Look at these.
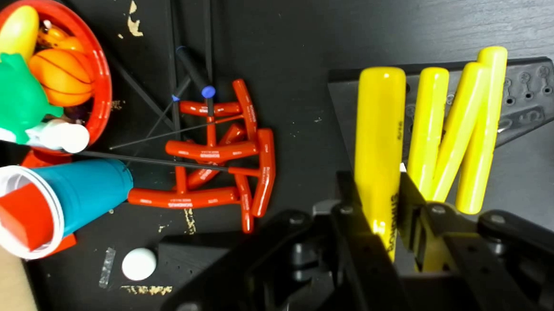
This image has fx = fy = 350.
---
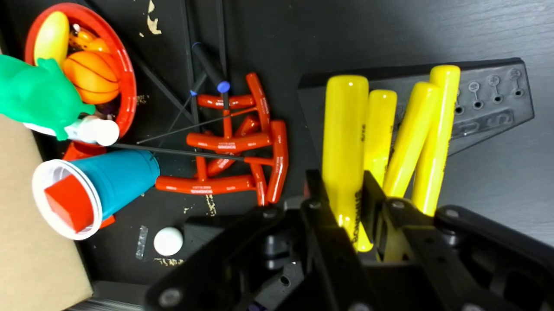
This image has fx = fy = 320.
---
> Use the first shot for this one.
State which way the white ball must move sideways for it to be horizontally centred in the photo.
right
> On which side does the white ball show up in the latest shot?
left
